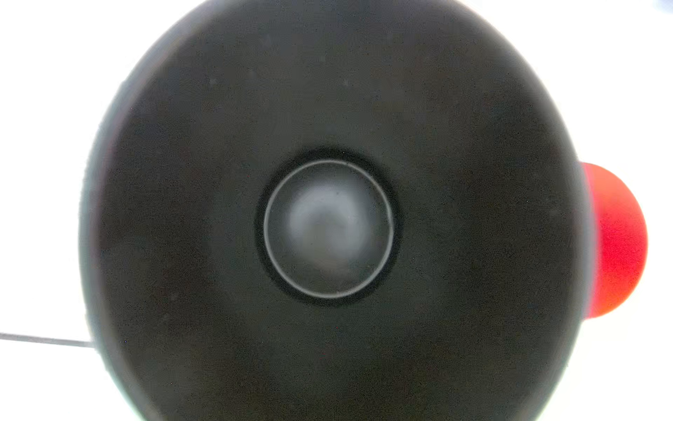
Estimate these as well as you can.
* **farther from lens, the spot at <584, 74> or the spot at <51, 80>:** spot at <584, 74>
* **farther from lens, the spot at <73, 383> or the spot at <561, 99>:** spot at <561, 99>
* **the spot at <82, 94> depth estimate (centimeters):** 19.4
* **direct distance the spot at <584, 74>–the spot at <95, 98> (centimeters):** 44.3
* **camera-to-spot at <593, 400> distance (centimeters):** 21.9
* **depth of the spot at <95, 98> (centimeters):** 19.4
